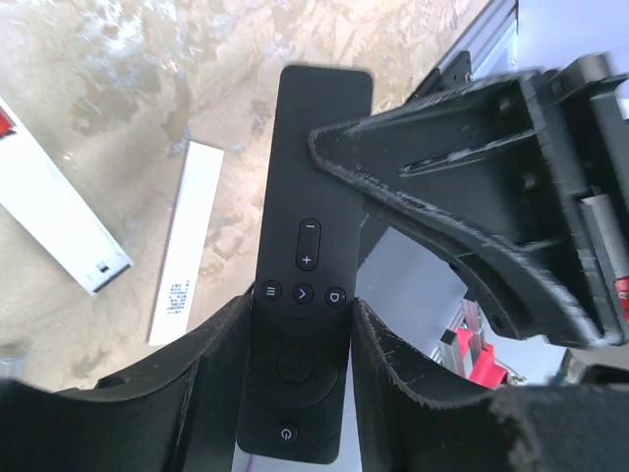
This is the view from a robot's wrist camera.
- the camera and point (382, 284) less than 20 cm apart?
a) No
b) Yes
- a
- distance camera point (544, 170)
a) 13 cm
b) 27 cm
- a
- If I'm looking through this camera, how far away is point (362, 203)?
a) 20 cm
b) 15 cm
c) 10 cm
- b
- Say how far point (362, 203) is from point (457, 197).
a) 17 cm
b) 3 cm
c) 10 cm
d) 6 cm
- b
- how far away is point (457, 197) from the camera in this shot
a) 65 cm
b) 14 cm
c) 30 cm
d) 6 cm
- b
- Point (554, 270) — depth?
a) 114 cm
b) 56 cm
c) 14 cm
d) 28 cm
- c
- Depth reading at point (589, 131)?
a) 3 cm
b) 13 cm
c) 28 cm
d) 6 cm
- b
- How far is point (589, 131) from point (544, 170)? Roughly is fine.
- 2 cm
